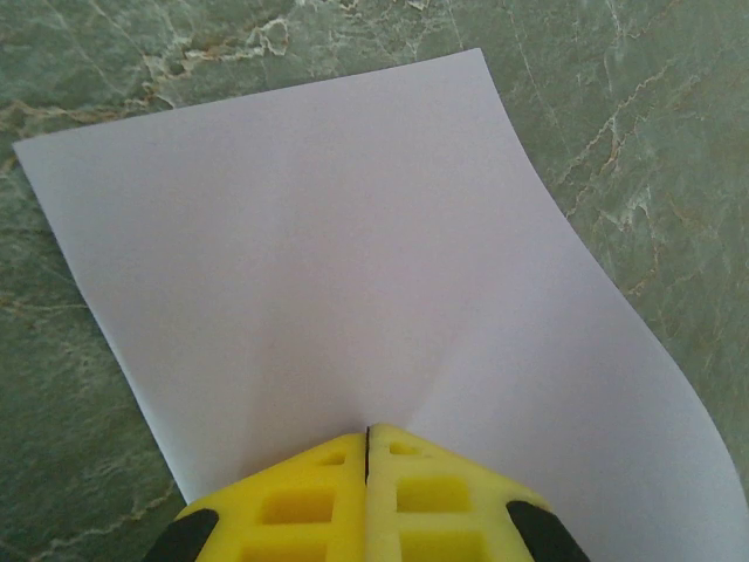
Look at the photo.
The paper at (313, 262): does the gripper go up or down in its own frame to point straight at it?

up

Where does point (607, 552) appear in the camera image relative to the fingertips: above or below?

below

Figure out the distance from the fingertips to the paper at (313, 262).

41 millimetres

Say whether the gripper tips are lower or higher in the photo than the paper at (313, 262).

lower

